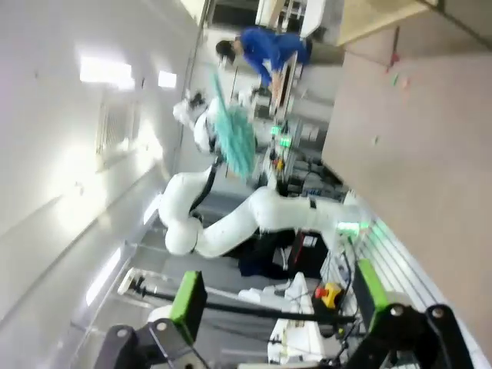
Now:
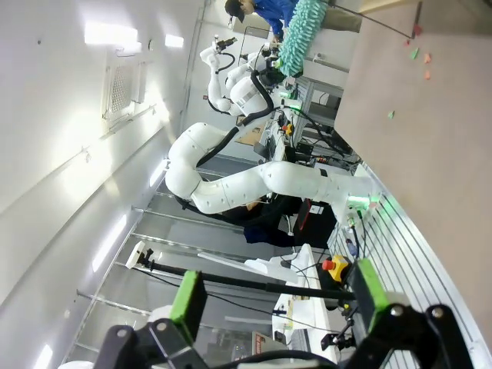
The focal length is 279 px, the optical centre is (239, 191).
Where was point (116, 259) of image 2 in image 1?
[110, 293]
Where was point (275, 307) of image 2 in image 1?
[270, 338]
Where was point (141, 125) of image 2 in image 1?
[134, 161]
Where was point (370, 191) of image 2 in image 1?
[359, 217]
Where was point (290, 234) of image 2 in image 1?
[285, 268]
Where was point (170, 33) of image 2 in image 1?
[163, 70]
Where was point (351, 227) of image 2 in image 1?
[342, 253]
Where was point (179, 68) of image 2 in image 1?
[172, 104]
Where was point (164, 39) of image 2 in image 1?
[158, 77]
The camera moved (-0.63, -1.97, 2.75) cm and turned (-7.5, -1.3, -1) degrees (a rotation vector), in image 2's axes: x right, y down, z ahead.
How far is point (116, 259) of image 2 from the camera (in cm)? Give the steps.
In image 1: (110, 293)
Lens distortion: too large to triangulate
Estimated depth ≈ 300.9 cm
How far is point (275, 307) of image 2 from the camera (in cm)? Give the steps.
In image 1: (270, 338)
Lens distortion: too large to triangulate
Estimated depth ≈ 135.6 cm
